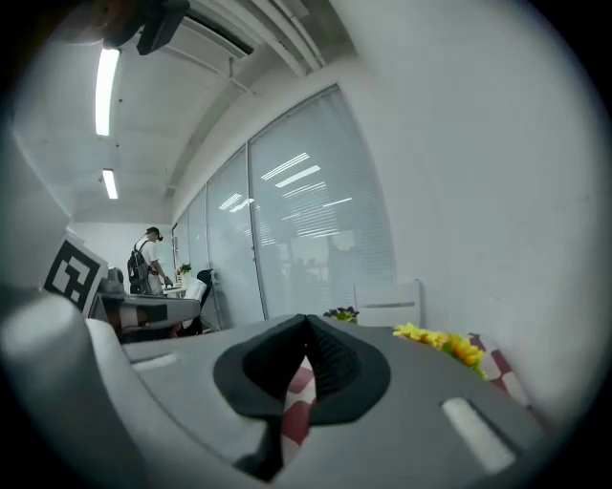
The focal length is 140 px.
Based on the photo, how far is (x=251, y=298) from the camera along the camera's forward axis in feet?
4.278

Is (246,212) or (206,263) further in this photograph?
(206,263)

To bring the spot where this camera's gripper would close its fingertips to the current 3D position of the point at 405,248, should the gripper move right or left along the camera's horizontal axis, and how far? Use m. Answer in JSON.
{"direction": "right", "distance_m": 0.501}

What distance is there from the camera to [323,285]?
3.024 ft

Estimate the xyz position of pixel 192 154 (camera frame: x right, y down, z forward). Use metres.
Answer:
(-2.530, -1.997, 2.338)

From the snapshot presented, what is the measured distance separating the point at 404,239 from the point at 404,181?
30.3cm

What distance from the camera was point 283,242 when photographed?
42.98 inches

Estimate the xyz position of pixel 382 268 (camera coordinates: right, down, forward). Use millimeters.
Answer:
(402, 128, 738)

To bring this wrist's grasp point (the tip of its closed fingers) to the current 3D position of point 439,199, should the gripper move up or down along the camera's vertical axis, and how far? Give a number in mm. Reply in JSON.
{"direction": "up", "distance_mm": 281}

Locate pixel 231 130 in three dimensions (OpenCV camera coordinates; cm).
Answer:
(-103.5, -155.7, 150.9)

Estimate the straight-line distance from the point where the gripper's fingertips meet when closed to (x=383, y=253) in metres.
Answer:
0.751

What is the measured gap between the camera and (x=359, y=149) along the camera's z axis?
0.775m

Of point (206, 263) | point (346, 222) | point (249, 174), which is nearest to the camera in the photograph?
point (346, 222)

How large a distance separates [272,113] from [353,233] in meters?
1.438

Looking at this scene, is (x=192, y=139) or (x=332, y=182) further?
(x=192, y=139)

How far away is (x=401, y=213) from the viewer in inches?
26.07

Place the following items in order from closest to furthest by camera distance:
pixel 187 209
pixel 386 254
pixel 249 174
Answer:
pixel 386 254
pixel 249 174
pixel 187 209

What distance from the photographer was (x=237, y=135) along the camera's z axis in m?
1.420

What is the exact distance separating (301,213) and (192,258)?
8.038 ft

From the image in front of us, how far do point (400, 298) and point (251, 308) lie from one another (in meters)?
1.280

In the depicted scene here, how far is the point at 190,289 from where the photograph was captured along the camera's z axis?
1.315 metres

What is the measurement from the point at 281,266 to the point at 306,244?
29.1 cm

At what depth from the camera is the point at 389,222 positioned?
70.1 centimetres

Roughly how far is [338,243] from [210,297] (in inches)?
78.58

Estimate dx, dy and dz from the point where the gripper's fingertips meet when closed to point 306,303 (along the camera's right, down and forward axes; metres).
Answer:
(-0.009, 0.362, 0.888)

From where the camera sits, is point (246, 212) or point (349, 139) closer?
point (349, 139)

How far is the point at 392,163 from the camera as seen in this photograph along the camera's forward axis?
664 millimetres
